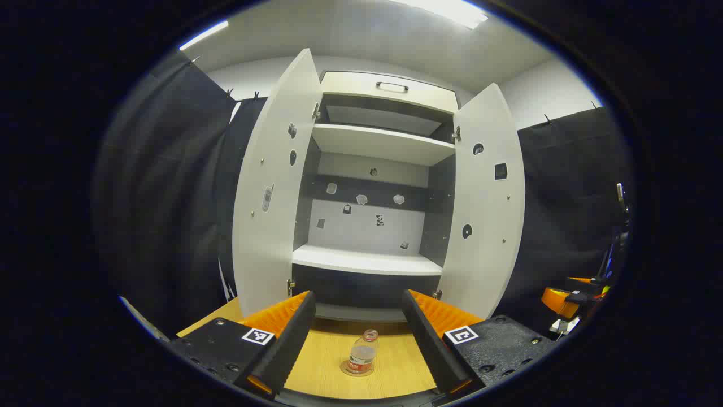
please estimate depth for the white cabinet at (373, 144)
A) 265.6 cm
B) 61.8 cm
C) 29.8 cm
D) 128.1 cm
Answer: B)
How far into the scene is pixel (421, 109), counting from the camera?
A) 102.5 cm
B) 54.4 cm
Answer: B)
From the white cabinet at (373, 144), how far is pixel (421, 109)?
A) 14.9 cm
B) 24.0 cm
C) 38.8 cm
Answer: B)
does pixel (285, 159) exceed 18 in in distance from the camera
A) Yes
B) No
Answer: B)
